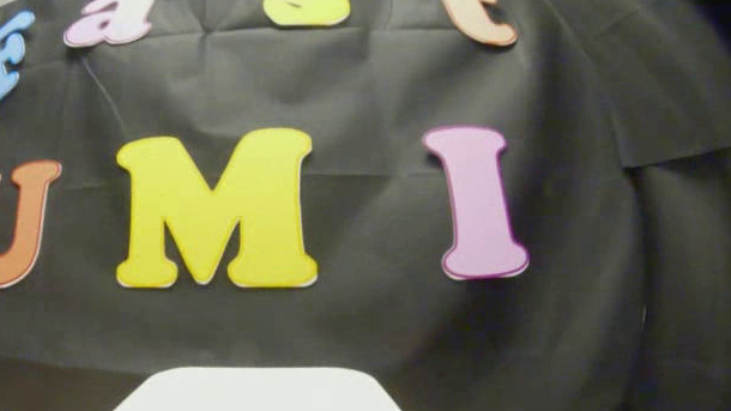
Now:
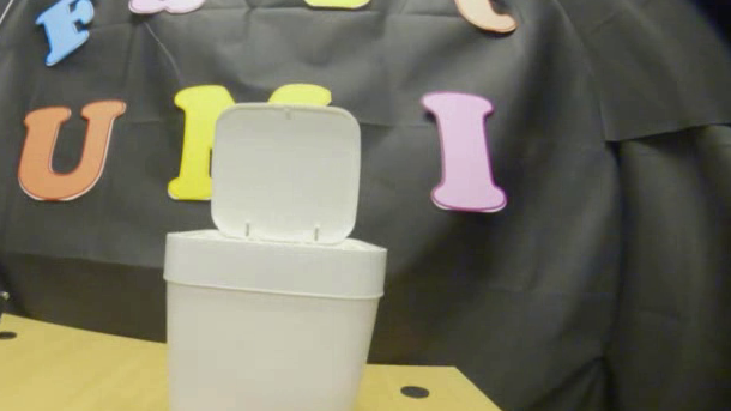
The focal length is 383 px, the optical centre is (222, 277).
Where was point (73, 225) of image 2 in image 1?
[14, 318]
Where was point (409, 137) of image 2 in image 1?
[410, 188]
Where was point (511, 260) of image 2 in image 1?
[529, 322]
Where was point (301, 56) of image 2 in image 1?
[270, 91]
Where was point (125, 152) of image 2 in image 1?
[63, 227]
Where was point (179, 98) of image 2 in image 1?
[122, 156]
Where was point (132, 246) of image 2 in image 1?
[84, 345]
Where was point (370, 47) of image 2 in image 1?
[354, 73]
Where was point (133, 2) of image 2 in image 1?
[69, 34]
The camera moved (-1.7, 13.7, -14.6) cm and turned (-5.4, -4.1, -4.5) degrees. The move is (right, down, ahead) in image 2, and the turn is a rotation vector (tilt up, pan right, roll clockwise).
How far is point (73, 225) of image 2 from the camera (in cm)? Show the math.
Same point in image 1: (14, 318)
Lens distortion: too large to triangulate
Estimated depth ≈ 88.6 cm
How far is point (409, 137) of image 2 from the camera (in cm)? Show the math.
Same point in image 1: (410, 188)
Lens distortion: too large to triangulate
Estimated depth ≈ 68.1 cm
